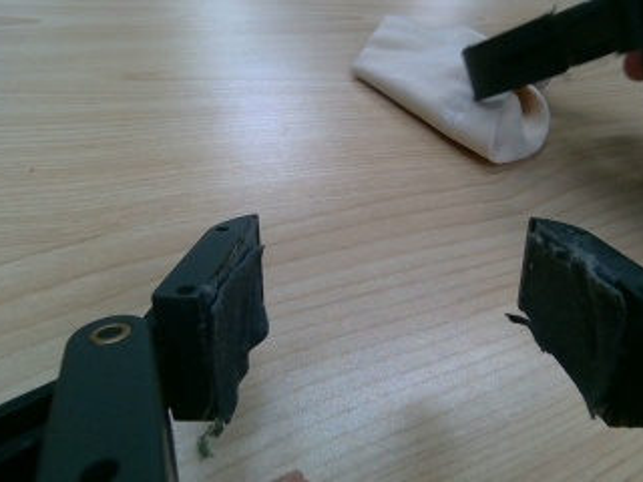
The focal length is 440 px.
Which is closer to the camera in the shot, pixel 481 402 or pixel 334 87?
pixel 481 402

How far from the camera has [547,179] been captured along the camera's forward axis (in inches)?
7.53

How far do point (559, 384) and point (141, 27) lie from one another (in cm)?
24.5

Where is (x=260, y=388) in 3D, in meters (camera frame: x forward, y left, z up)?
(0.116, 0.016, -0.039)

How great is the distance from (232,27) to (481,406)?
0.739 ft

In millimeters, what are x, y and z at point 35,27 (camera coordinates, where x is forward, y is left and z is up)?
(213, 134, 101)

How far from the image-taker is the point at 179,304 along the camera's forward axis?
0.223 feet

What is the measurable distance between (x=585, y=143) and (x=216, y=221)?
19.0cm

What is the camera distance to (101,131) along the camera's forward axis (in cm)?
17.2

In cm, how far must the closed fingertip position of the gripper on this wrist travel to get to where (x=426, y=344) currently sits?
3.3

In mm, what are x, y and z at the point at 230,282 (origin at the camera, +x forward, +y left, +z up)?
(76, 16, -7)

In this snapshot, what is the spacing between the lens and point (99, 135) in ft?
0.560

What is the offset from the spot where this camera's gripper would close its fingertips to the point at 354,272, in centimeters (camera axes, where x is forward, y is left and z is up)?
(3.1, 0.6, -0.3)

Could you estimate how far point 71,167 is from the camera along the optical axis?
15.8 cm

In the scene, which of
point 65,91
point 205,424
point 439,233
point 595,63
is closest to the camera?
point 205,424

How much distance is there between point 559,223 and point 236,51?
190 millimetres

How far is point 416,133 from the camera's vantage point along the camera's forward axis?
200 millimetres

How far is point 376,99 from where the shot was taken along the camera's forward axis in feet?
0.702

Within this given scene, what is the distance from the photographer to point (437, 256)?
15.3 centimetres

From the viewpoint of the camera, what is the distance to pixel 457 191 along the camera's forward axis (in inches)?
6.99

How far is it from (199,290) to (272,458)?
57 mm

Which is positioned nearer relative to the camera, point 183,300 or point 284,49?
point 183,300

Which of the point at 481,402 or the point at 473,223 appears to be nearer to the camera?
the point at 481,402

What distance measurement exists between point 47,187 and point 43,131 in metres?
0.031

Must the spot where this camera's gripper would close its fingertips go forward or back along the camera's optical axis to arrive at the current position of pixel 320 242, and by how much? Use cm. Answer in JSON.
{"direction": "forward", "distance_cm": 3.8}

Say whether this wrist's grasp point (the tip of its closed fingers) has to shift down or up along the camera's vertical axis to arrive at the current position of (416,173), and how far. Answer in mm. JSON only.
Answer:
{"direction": "up", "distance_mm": 36}

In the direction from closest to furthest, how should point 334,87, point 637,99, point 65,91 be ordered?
point 65,91, point 334,87, point 637,99
